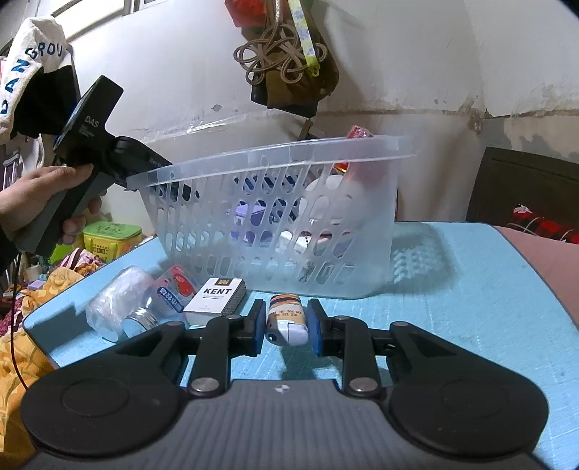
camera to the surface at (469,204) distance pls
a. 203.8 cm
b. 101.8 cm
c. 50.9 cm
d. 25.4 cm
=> b.
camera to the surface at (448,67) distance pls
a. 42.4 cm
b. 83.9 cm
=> b.
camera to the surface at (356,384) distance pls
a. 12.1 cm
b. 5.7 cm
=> b.
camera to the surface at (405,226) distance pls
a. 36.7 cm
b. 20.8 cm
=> a.
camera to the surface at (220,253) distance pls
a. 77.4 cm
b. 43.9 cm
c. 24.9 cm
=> c.
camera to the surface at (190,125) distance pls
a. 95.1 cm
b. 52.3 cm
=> a.
